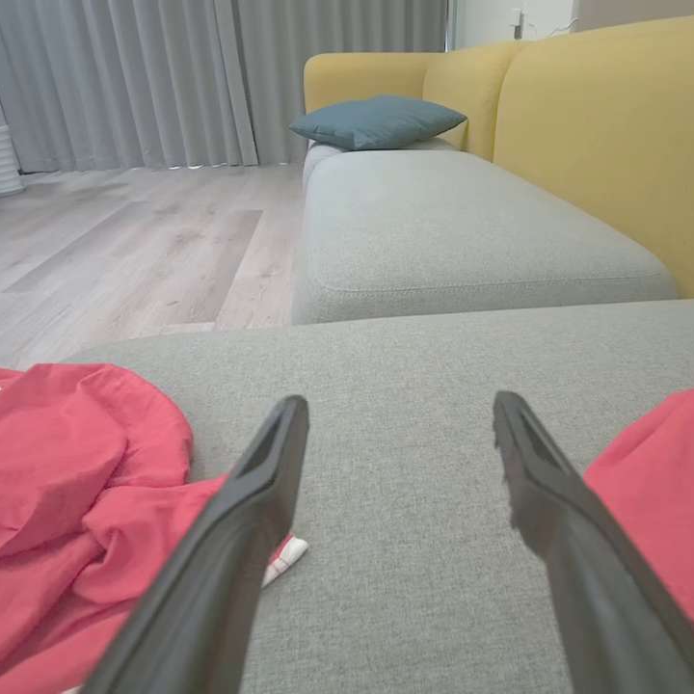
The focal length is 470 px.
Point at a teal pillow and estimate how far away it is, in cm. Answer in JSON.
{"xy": [387, 121], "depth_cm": 158.0}
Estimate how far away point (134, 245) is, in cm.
183.9
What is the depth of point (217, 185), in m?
2.813
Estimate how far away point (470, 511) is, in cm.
24.8
